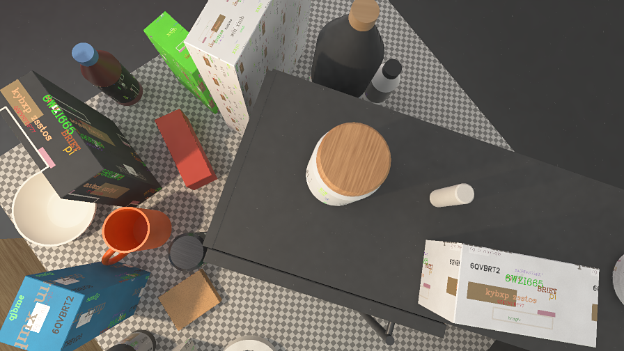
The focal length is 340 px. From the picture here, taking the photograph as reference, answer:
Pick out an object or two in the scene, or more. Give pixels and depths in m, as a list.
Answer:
- bottle [384,82]: 0.587 m
- box [75,145]: 0.413 m

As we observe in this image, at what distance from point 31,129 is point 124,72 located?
192mm

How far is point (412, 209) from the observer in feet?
1.20

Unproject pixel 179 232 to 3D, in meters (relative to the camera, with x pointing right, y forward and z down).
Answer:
(-0.234, 0.608, 0.100)

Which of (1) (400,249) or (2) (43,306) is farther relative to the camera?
(2) (43,306)

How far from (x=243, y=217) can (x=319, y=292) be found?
0.11m

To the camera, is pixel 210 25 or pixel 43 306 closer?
pixel 210 25

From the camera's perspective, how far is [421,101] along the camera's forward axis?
686mm

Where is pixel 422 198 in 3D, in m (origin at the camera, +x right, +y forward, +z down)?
(0.118, 0.369, 0.024)

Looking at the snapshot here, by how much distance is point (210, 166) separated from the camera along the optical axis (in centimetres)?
61.6

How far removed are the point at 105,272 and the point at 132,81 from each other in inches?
12.54

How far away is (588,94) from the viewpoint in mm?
1537

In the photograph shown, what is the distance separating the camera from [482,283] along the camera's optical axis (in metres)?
0.29

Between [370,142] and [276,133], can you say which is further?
[276,133]

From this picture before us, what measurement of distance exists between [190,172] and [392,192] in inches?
13.94

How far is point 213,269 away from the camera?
1.980 ft

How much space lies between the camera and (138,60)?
1.38 m

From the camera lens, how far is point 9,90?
16.38 inches
